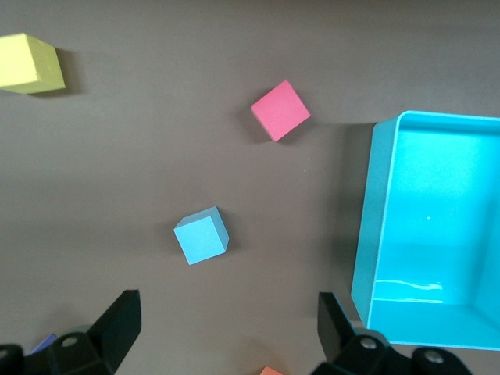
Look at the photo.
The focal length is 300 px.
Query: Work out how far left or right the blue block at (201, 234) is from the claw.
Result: I'd say 5.9 centimetres left.
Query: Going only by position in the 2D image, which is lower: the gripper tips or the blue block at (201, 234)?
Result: The gripper tips are lower in the 2D image.
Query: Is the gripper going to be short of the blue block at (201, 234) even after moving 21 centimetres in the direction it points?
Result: yep
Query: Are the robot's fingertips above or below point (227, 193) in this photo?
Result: The robot's fingertips appear below point (227, 193) in the photo.
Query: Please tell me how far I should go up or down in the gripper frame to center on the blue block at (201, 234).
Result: The gripper should go 3.8 centimetres down.
